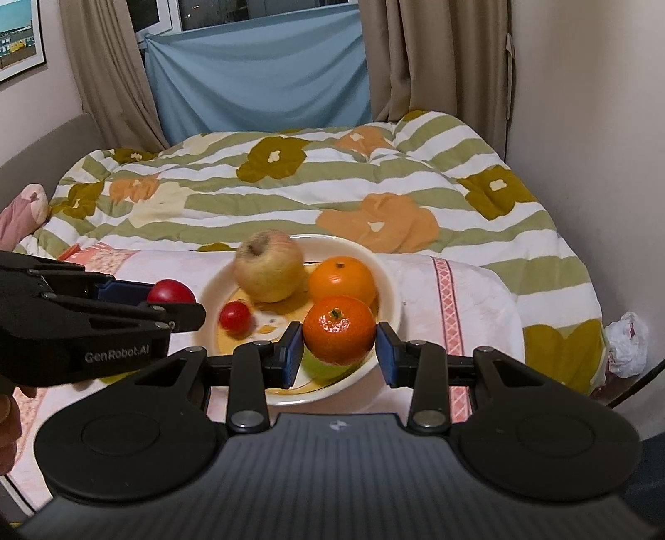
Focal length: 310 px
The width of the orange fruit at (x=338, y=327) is 3cm.
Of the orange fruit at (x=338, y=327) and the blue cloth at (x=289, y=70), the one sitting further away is the blue cloth.
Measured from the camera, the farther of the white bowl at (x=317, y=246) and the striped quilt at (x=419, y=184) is the striped quilt.
